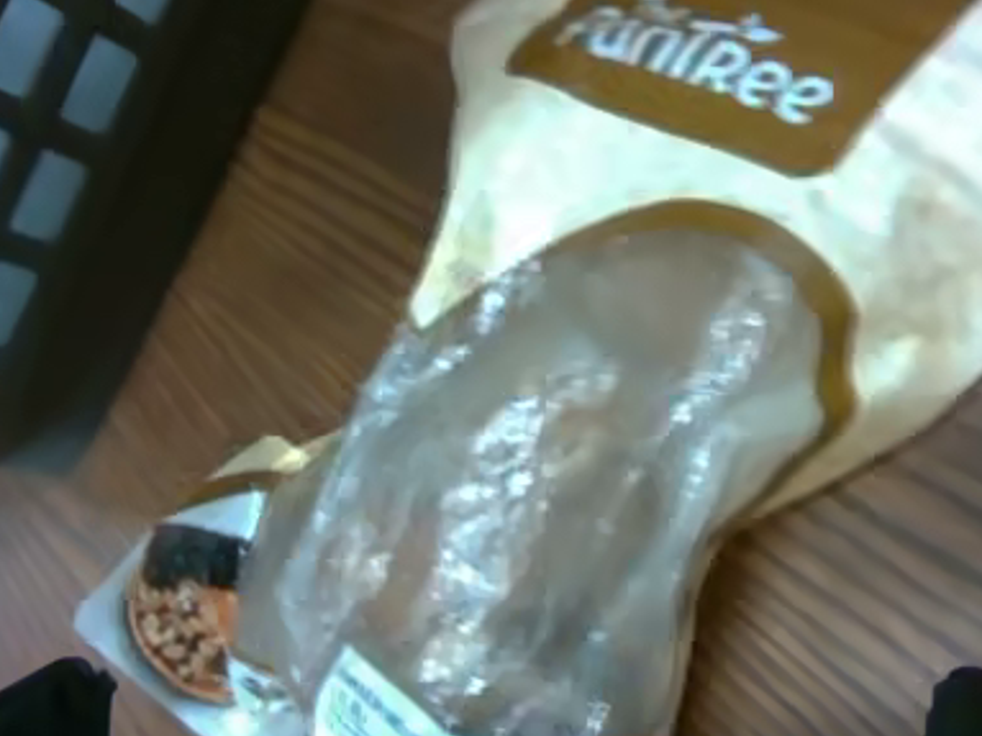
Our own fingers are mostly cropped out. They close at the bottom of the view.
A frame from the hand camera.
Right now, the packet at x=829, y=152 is 9.0 cm from the gripper tips.
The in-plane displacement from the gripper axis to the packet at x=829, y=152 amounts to 4.3 cm to the right and 5.3 cm up.
